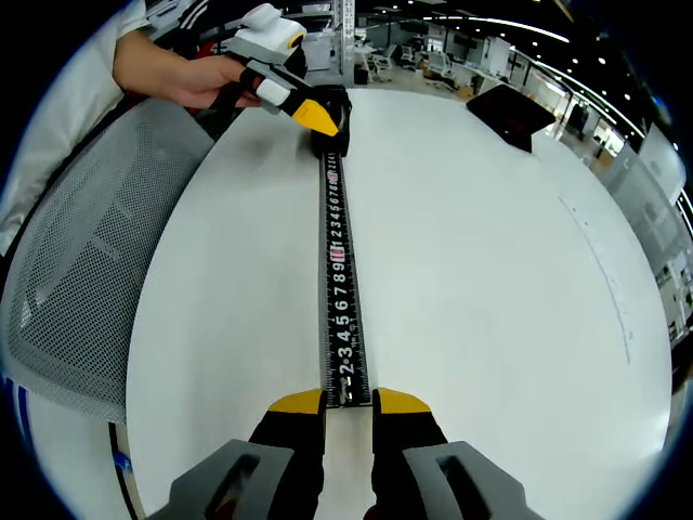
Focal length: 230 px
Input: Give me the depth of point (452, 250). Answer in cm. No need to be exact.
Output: That's 18cm.
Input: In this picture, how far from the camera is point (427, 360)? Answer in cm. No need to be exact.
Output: It's 14cm away.
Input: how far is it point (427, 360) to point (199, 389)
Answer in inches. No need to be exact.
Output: Close to 6in.
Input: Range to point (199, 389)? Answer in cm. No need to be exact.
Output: The camera is 12cm from point (199, 389).
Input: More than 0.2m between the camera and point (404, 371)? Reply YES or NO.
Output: NO
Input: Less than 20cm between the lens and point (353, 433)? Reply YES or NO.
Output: YES
